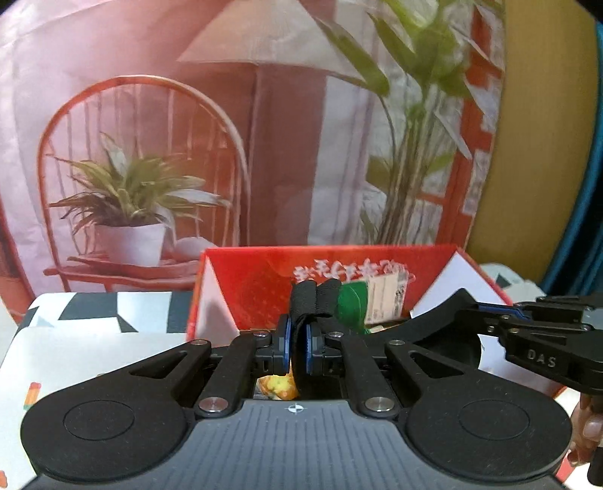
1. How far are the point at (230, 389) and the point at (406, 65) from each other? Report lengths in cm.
Estimated: 51.4 centimetres.
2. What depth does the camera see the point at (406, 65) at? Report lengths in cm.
37.2 centimetres or so.
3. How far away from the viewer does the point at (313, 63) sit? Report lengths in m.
Looks like 0.355 metres.
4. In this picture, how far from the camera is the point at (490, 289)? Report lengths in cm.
It's roughly 26.2 centimetres from the lens.
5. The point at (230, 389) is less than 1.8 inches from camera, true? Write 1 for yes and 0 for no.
0
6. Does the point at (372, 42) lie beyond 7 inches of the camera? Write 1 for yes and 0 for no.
1
